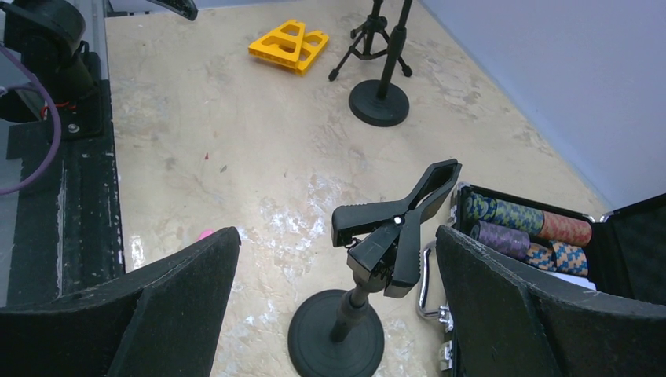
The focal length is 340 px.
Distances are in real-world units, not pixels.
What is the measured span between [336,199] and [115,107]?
1.270 ft

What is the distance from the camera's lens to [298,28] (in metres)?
0.676

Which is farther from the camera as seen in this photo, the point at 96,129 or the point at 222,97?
the point at 222,97

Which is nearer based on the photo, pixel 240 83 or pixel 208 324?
pixel 208 324

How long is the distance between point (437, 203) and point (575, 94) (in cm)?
57.8

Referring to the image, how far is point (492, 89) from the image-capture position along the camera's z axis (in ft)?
2.269

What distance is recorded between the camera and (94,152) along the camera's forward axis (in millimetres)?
487

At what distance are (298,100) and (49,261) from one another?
16.44 inches

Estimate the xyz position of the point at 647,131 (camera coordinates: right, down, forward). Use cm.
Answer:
(46.6, -9.3, 50.9)

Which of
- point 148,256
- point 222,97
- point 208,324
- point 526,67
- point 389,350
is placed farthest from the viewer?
point 526,67

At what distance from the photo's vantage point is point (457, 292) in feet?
0.415

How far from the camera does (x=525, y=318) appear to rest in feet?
0.273

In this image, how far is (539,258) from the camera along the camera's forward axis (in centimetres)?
44.2

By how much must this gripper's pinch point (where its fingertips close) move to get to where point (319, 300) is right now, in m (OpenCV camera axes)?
(-0.022, 0.102, 0.258)

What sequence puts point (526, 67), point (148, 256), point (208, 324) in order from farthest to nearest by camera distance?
point (526, 67)
point (148, 256)
point (208, 324)

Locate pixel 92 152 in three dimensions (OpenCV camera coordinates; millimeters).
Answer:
(-357, -58, 487)

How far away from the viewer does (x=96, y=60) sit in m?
0.580

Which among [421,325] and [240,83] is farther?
[240,83]

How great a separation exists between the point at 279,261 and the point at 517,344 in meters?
0.373

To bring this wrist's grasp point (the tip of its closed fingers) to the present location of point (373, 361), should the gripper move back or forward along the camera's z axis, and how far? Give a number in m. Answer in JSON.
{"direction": "forward", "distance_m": 0.223}

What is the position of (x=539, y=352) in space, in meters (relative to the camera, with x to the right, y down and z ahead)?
(0.046, 0.037, 0.077)

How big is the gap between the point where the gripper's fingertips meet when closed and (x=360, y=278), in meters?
0.033

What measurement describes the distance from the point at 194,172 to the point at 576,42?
0.657m

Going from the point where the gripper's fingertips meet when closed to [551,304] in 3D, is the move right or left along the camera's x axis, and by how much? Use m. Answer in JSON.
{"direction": "right", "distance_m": 0.046}

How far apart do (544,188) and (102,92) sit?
0.743 meters

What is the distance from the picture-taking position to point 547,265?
1.445 feet

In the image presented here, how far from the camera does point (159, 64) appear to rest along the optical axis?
61.0 centimetres
